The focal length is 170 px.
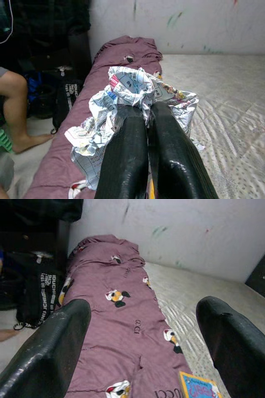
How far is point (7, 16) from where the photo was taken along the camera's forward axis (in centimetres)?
93.5

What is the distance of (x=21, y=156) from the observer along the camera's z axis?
3.409 ft

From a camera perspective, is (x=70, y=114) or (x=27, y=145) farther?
(x=27, y=145)

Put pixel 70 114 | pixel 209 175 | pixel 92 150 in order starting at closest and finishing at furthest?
pixel 92 150
pixel 209 175
pixel 70 114

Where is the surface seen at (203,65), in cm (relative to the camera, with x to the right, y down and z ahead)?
(48.6, -22.4, 115.2)

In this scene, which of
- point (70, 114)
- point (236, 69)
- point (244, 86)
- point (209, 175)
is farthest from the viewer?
point (236, 69)

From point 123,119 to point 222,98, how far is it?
0.862 meters

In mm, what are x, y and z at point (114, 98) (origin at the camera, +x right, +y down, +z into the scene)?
(-11, 0, 99)

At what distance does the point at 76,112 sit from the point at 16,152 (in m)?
0.592

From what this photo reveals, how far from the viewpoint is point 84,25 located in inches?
41.18

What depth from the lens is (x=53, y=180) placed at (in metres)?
0.469

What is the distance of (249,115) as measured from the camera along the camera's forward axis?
712mm

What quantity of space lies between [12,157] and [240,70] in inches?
60.14

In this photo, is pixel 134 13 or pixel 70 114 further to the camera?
pixel 134 13

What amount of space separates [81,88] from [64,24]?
15.92 inches

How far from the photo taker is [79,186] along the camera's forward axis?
44.4 centimetres

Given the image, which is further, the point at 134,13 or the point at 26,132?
the point at 134,13

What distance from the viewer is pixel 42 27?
957 millimetres

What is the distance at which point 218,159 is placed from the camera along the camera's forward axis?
0.541m

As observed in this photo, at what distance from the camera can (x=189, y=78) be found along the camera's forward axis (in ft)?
3.268

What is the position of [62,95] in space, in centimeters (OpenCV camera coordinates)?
(-48.0, -1.9, 115.6)

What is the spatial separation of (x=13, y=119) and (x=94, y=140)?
40.32 inches

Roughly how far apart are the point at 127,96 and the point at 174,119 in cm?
3.0
